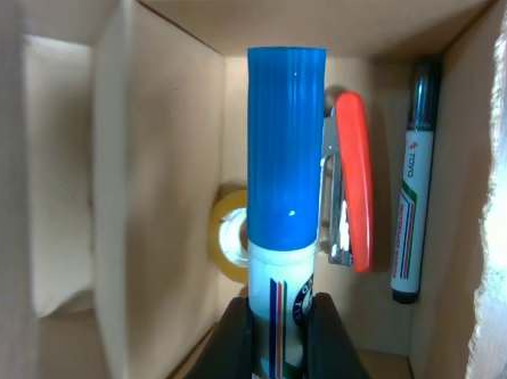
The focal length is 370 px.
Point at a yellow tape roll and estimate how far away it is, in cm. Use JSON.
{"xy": [227, 227], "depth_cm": 23.1}
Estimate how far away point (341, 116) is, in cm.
20.7
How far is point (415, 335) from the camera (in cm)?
22.0
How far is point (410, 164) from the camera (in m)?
0.208
